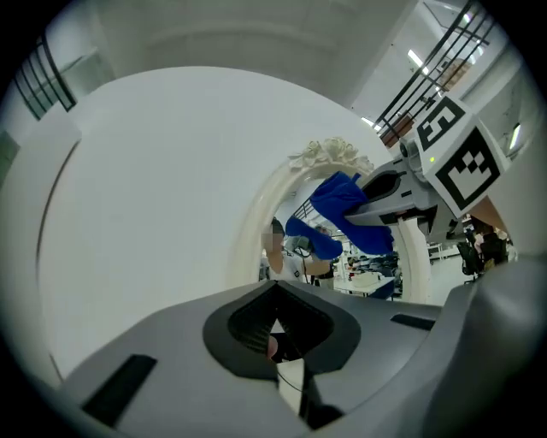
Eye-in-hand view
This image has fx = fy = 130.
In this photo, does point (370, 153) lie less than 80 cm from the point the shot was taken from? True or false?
True
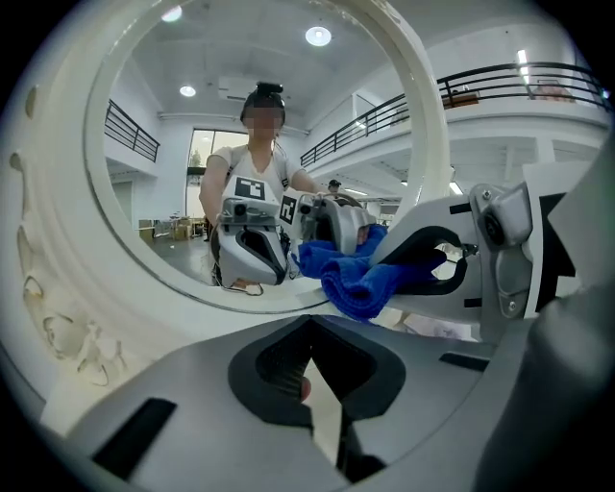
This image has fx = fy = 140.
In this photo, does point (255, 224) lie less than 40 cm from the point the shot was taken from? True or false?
True
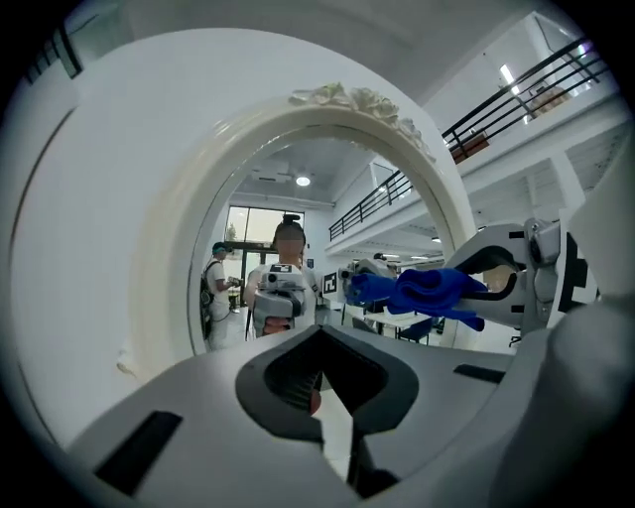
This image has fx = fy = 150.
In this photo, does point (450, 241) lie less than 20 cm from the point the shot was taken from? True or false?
False
